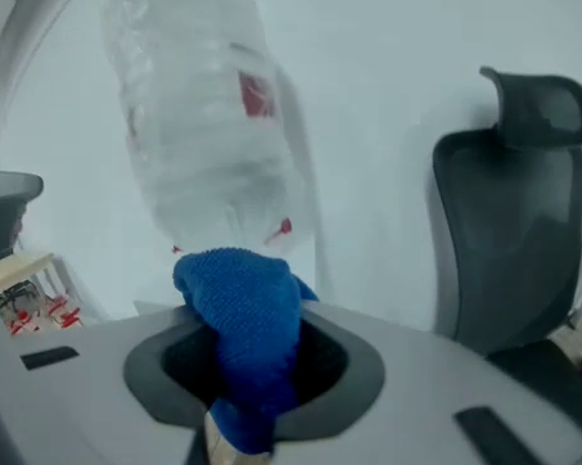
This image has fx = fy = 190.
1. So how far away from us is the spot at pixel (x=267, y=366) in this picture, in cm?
approx. 7.3 centimetres
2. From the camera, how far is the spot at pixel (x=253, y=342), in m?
approx. 0.072 metres
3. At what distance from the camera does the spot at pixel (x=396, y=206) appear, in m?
approx. 0.422 metres
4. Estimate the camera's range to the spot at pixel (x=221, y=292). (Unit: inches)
approx. 2.9 inches
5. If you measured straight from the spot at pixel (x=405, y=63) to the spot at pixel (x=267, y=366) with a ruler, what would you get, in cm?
approx. 52.6 centimetres
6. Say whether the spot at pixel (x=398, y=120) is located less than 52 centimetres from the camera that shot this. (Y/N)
Y
